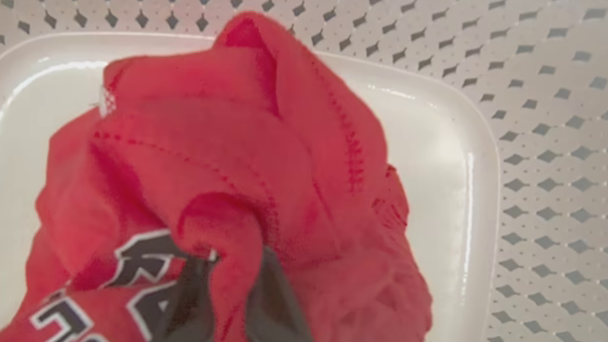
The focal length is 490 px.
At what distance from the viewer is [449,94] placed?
0.25 metres

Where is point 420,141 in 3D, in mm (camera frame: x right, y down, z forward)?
(57, -14, 259)

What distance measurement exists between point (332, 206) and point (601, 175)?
0.14m

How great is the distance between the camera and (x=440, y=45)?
220 millimetres

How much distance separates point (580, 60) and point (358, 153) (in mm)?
118

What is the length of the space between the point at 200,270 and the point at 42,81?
0.18m

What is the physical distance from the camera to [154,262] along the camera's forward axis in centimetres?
10.3

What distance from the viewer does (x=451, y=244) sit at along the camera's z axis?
26.3 cm

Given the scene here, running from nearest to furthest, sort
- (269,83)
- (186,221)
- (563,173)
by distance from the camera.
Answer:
(186,221), (269,83), (563,173)

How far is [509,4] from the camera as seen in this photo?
0.19 metres

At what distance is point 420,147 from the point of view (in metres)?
0.26

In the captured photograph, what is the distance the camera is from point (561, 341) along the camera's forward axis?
215mm

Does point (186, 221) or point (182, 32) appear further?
point (182, 32)

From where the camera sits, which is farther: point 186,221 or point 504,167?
point 504,167

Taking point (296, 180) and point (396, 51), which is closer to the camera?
point (296, 180)

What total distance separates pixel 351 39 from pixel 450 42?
0.132ft

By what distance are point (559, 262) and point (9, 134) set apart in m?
0.25

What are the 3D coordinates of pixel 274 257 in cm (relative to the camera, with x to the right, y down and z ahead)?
(-0.6, 1.7, 9.6)

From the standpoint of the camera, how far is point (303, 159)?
0.377 feet

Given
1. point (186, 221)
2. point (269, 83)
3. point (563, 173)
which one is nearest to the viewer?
point (186, 221)

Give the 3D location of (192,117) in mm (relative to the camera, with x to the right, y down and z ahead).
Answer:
(-25, -12, 111)

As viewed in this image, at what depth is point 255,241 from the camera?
0.312 ft

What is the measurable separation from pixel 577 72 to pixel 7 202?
0.25 meters
